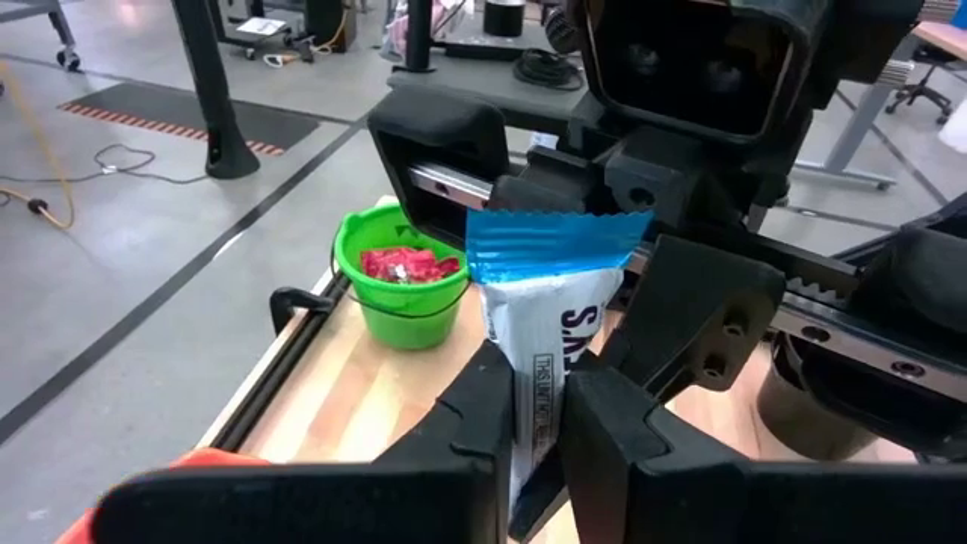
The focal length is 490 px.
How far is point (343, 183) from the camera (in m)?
2.57
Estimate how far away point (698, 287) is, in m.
0.11
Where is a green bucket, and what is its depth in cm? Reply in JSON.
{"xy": [408, 310], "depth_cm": 53.7}
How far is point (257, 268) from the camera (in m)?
2.00
